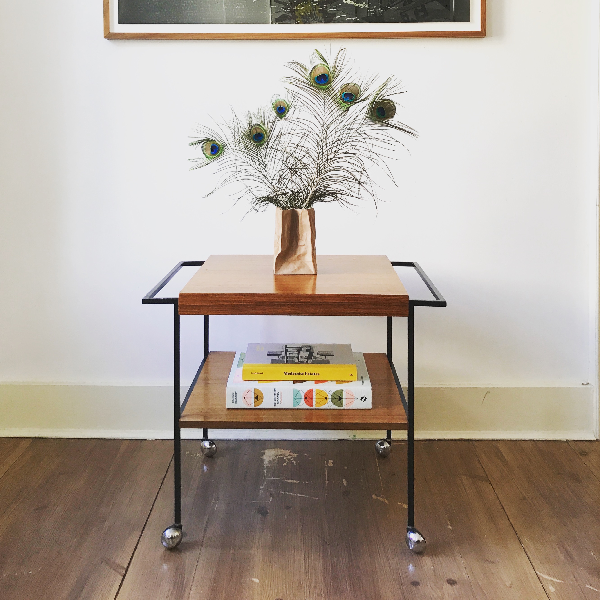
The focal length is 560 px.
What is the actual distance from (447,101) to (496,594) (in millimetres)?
1406

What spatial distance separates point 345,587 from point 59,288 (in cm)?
134

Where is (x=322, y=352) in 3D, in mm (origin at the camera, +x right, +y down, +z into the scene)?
(61, 143, 1539)

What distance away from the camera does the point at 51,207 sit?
6.13 ft

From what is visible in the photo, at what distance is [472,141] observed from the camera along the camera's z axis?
1.82 meters

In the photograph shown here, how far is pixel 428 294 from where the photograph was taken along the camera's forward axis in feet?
6.28

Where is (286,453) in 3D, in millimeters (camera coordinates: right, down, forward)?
(-43, 508, 1847)

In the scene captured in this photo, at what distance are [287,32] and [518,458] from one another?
1544mm

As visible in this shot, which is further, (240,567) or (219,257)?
(219,257)

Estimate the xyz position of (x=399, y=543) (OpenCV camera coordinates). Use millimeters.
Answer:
(247, 609, 1398)

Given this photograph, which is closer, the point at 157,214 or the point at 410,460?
the point at 410,460

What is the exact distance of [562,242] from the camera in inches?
73.5

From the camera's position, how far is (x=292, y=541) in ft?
4.61

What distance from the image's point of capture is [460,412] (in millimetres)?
1948

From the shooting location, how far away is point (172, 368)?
1.95 metres

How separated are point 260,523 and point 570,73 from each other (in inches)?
65.1

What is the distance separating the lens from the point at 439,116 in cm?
180

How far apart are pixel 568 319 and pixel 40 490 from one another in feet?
5.78

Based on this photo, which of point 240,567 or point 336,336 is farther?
point 336,336

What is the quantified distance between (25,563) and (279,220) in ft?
3.35

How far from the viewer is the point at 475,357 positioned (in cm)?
194
